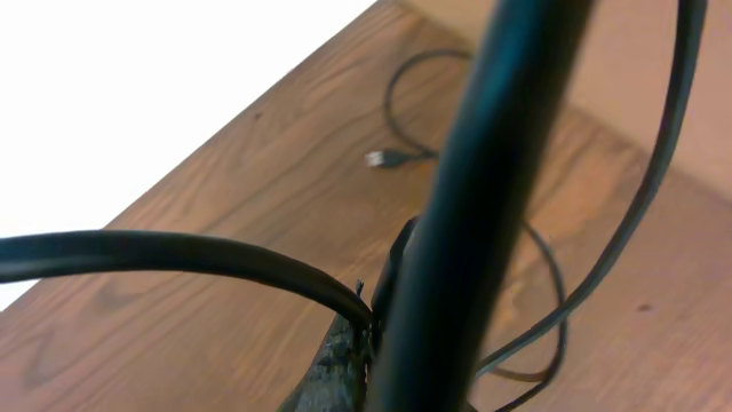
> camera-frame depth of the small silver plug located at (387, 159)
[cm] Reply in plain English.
From the look of it, the small silver plug located at (387, 159) is 37.1 cm from the camera.
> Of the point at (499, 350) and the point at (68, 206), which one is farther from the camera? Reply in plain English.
For the point at (68, 206) versus the point at (499, 350), the deeper object is the point at (68, 206).
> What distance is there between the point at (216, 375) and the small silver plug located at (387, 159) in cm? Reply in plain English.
The point at (216, 375) and the small silver plug located at (387, 159) sit about 25.2 cm from each other.
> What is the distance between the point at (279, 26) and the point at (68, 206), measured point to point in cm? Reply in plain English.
In the real scene, the point at (279, 26) and the point at (68, 206) are separated by 28.5 cm, point to point.
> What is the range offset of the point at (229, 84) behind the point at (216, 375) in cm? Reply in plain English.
Relative to the point at (216, 375), the point at (229, 84) is further back by 8.1 cm.
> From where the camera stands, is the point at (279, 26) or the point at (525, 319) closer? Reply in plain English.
Of the point at (279, 26) and the point at (525, 319), the shallower in depth is the point at (525, 319).
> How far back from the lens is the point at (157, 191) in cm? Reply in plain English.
The estimated depth of the point at (157, 191) from the camera is 41.8 cm.
